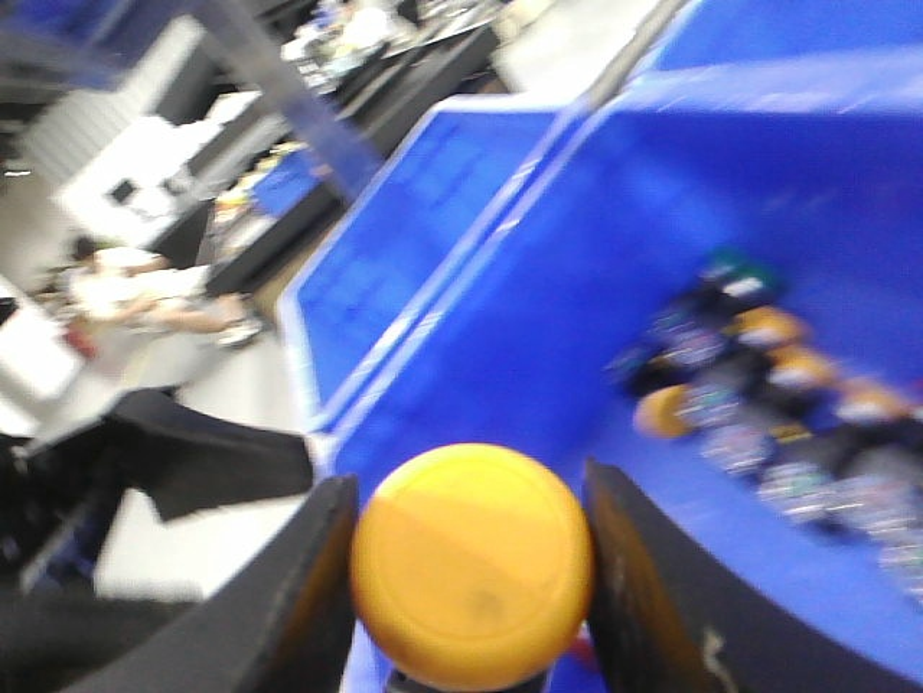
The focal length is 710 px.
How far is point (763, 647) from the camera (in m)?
0.067
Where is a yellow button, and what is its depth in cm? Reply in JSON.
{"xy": [472, 549], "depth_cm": 10.6}
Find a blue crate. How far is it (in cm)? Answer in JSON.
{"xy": [802, 179], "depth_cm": 37.6}
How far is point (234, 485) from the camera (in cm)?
24.6
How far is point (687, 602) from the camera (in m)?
0.075
